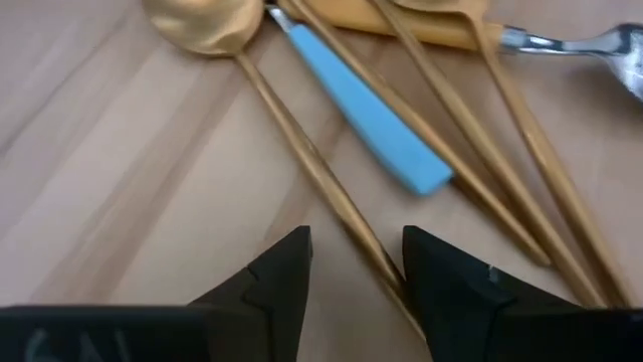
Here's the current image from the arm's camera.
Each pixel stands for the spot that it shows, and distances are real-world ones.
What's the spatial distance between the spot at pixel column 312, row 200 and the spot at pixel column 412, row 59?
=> Best guess: 2.7 inches.
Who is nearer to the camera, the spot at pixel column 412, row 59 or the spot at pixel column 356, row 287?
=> The spot at pixel column 356, row 287 is in front.
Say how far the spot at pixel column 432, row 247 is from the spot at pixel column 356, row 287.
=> The distance is about 1.2 inches.
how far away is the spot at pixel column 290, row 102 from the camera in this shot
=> 5.1 inches or so.
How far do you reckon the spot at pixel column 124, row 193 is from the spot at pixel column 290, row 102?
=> approx 2.8 inches
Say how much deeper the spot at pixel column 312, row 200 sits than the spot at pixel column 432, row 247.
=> That's about 1.1 inches.
